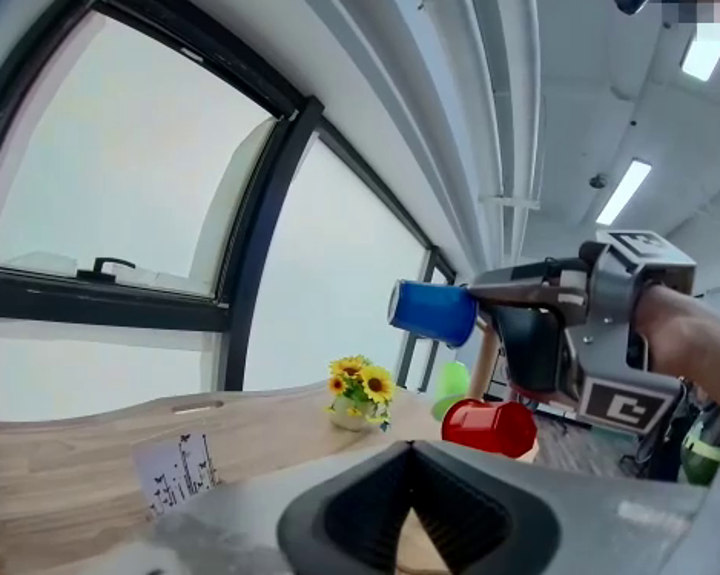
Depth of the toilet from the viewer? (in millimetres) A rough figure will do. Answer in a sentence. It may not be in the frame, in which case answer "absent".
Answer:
absent
